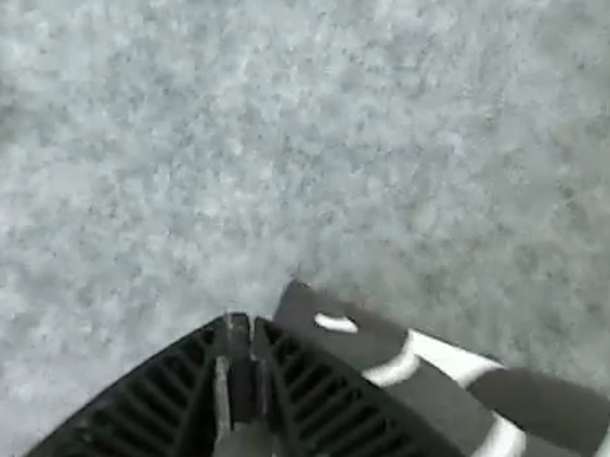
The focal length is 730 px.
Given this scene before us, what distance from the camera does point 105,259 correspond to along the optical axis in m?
0.15

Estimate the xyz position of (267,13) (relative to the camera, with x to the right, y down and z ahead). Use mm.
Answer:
(-7, -43, 146)

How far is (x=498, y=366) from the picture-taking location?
16.4cm

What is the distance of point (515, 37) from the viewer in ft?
0.51

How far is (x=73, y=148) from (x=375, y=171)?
6.3 cm

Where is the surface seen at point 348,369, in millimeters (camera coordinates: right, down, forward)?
(7, 22, 116)

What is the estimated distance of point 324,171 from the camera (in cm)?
15.4

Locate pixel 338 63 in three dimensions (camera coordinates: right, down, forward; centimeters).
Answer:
(0.7, -3.4, 15.1)

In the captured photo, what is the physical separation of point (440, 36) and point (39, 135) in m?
0.08

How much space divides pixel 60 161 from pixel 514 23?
0.10 meters

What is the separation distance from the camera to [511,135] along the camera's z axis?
0.16 m

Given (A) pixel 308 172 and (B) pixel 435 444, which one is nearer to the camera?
(B) pixel 435 444

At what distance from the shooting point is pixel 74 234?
0.15m

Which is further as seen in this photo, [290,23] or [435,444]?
[290,23]

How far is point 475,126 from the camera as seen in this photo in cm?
15.7

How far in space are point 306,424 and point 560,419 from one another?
7.0 centimetres

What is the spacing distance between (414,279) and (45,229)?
0.08m

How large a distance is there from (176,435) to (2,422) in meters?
0.07

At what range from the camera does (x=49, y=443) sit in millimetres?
97

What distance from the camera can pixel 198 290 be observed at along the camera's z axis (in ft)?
0.51
